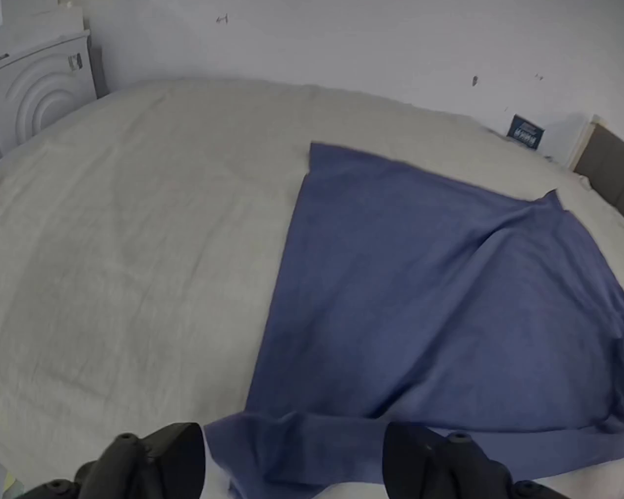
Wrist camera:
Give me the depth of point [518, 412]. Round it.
16 cm
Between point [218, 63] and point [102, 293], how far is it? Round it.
111 cm
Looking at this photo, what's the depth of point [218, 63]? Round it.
95 cm
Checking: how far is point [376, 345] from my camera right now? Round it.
19 cm
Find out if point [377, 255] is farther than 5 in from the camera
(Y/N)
Y
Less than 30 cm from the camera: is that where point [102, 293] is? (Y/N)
Y
